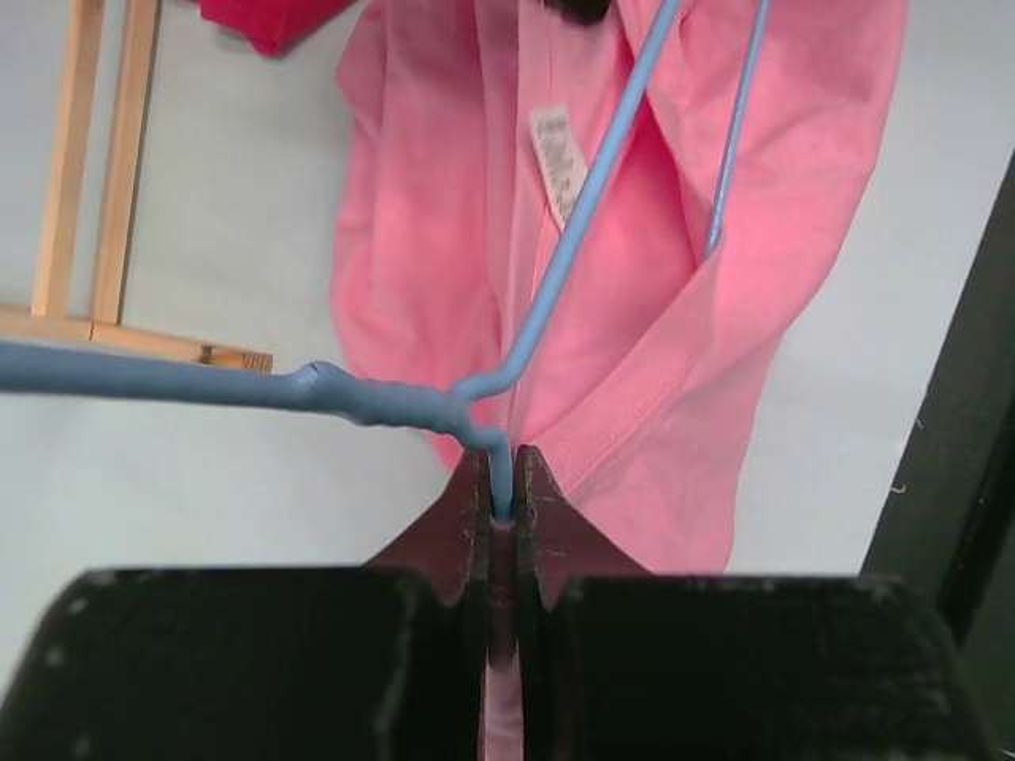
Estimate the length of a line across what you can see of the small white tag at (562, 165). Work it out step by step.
Real span ≈ 1.9 cm
Endpoints: (542, 171), (583, 160)
Apparent span = √((583 - 542)² + (171 - 160)²) = 42 px
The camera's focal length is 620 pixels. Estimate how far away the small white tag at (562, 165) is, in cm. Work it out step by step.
Distance = focal length × real span / apparent span = 620 × 1.9 / 42 = 28.0 cm
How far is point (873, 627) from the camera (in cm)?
3.2
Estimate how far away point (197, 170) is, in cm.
39.0
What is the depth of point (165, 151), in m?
0.399
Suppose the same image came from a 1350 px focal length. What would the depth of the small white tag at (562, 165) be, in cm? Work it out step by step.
Distance = focal length × real span / apparent span = 1350 × 1.9 / 42 = 61.1 cm
